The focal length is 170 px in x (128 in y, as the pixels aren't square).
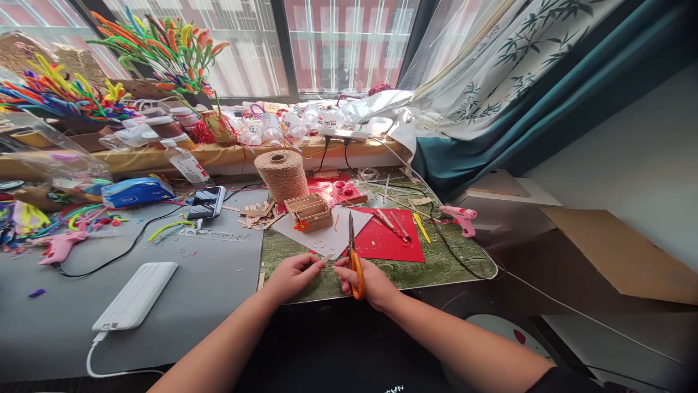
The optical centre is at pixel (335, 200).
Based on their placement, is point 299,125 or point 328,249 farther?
point 299,125

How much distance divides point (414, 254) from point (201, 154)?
2.508ft

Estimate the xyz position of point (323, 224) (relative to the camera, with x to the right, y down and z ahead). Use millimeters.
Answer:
(-34, 88, 475)

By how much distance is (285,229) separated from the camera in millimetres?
505

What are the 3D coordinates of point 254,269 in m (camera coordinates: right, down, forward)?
(-0.200, 0.222, 0.420)

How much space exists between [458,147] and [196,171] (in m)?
0.93

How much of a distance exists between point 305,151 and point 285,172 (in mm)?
198

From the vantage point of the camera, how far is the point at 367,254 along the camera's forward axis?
0.44m

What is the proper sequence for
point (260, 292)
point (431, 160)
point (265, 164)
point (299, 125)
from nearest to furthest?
point (260, 292) → point (265, 164) → point (299, 125) → point (431, 160)

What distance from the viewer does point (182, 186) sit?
659 mm

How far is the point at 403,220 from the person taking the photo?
52.8 cm

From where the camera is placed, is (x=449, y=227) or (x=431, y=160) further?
(x=431, y=160)

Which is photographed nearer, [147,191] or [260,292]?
[260,292]

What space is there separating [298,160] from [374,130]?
0.35 m

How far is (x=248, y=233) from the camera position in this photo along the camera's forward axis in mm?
498

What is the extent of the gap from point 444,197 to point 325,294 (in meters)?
0.73

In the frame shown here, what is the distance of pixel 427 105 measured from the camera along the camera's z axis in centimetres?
83.1

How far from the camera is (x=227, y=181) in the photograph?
686 mm

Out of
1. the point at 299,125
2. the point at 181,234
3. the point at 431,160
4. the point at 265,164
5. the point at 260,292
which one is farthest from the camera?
the point at 431,160

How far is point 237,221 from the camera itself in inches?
20.98

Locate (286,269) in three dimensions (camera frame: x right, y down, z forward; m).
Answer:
(-0.094, 0.172, 0.325)

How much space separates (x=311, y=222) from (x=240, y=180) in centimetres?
44.8

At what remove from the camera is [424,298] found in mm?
981
